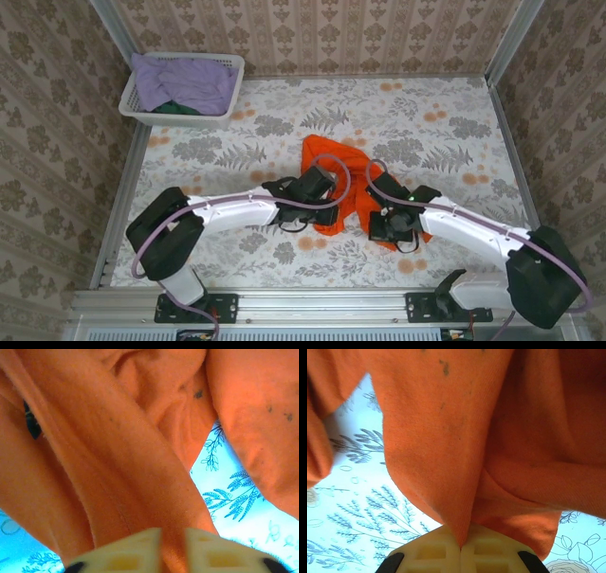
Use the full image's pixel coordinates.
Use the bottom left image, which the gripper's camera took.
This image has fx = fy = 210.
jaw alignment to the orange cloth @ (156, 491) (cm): left 0.8, up 1.5
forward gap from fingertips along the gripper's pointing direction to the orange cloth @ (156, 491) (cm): 1.3
